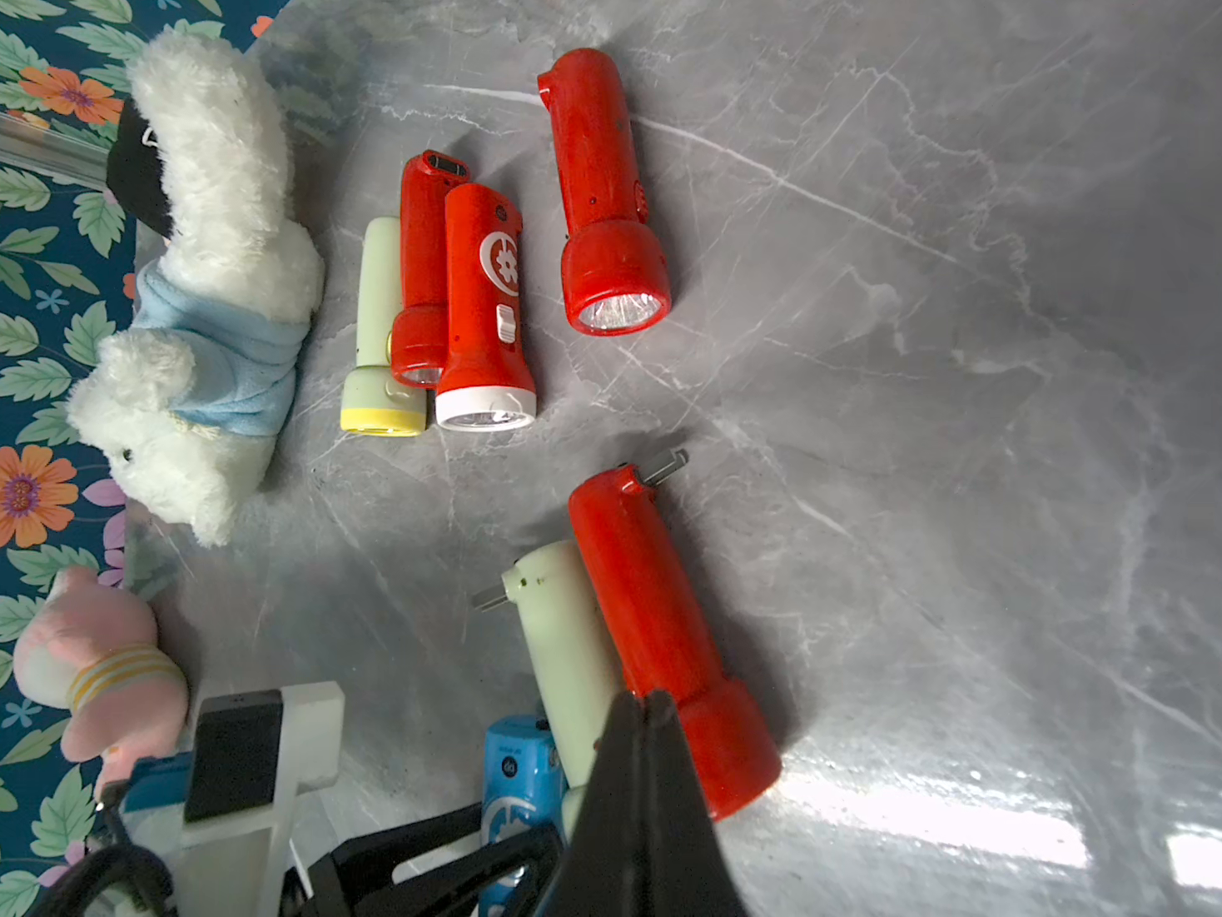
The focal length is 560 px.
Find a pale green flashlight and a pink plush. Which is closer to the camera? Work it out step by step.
Pale green flashlight: at (382, 408), depth ~ 31.3 cm
Pink plush: at (94, 669), depth ~ 46.3 cm
Comparison: 31.3 < 46.3
Closer: pale green flashlight
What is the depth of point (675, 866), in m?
0.061
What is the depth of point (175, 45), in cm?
29.7
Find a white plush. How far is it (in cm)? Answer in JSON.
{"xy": [244, 259], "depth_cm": 35.4}
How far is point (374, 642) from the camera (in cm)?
35.7
